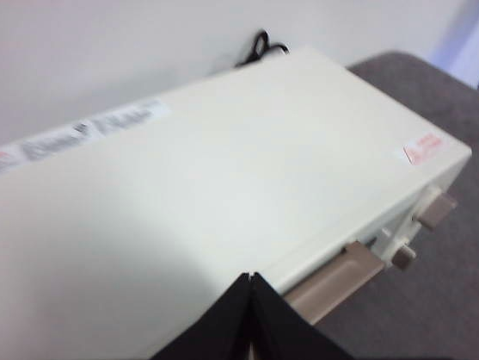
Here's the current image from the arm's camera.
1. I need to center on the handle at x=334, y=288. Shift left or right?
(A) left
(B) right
B
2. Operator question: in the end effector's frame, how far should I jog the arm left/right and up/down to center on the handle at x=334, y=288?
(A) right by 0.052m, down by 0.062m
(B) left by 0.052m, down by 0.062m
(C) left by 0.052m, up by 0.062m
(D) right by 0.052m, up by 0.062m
A
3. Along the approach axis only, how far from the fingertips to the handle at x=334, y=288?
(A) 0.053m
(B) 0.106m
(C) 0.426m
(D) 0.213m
B
